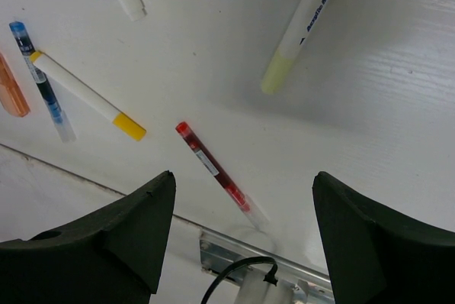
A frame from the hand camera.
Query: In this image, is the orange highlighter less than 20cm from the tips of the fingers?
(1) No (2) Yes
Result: (1)
